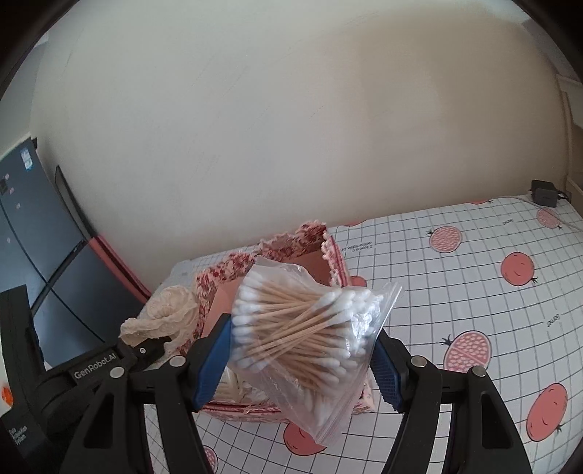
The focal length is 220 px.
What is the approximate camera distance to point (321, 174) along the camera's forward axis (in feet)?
1.626

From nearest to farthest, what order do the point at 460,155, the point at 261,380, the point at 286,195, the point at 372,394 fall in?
1. the point at 261,380
2. the point at 372,394
3. the point at 460,155
4. the point at 286,195

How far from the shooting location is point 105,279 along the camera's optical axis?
3.619 feet

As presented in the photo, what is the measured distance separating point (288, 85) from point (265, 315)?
1.527 feet

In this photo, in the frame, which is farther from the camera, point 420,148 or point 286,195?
point 286,195

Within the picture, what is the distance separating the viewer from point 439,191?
0.422 m

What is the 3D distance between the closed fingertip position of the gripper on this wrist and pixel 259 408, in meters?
0.118

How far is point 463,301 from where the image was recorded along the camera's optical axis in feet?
0.779

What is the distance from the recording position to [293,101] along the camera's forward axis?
0.392 m

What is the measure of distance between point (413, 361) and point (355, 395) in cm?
4.3

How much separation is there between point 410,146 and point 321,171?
21.3cm

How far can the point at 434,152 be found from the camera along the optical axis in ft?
1.217

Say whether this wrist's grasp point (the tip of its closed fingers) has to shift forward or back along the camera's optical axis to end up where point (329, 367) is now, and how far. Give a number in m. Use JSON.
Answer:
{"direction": "back", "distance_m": 0.037}

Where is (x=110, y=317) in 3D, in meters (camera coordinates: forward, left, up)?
(1.071, 1.224, -0.398)

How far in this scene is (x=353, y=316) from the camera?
0.326 ft

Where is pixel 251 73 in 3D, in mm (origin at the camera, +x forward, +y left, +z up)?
(361, 95, 401)

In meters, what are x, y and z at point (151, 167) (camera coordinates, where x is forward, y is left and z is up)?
(0.617, 0.502, 0.313)

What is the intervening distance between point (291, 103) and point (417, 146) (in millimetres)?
282

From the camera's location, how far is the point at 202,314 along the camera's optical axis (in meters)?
0.330

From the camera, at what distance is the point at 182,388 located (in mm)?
62

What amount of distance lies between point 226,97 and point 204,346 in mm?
543

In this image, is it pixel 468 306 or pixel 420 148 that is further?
pixel 420 148

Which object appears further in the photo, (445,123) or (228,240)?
(228,240)

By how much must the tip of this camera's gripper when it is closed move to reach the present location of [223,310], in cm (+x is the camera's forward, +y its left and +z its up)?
(25.5, 13.1, -5.9)

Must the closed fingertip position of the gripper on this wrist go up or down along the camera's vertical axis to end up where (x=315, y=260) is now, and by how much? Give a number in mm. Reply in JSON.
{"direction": "up", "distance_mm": 31}

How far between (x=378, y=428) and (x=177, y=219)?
0.853 metres

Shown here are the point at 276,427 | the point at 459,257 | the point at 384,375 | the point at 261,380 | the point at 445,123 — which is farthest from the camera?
the point at 445,123
